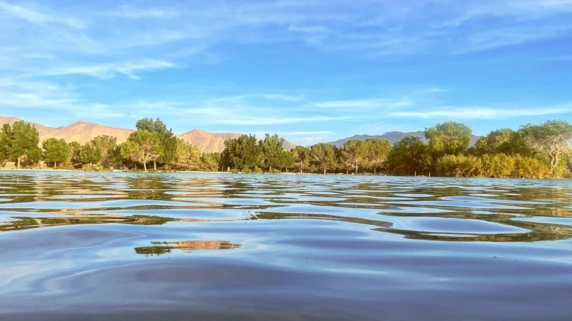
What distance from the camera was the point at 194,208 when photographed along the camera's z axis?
673 cm

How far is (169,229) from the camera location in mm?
4359

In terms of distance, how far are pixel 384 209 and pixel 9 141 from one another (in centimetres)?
8234

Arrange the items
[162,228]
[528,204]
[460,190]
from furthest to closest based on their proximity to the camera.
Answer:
1. [460,190]
2. [528,204]
3. [162,228]

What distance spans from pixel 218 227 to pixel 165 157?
77.8 meters

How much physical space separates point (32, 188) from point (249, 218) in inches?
363

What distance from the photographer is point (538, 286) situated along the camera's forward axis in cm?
229

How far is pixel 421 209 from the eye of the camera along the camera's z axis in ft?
23.2

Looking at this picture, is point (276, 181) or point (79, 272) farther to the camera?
point (276, 181)

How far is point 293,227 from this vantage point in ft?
15.3

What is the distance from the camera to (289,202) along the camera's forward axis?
839cm

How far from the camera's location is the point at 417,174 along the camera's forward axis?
7600 centimetres

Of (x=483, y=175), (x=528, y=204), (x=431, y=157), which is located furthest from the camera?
(x=431, y=157)

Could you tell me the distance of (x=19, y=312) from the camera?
1.77 meters

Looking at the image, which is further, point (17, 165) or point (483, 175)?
point (17, 165)

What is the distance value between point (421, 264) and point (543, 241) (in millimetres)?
1708

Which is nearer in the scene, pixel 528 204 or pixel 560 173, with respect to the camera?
pixel 528 204

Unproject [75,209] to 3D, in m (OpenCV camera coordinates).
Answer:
(-2.89, 0.67, 6.21)

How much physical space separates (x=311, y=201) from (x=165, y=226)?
15.1 feet

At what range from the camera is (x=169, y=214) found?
577 cm

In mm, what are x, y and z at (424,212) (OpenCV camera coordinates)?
(2012, 763, 6570)

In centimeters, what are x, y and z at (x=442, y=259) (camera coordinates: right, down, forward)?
(103, 66, 298)

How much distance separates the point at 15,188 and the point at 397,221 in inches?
422
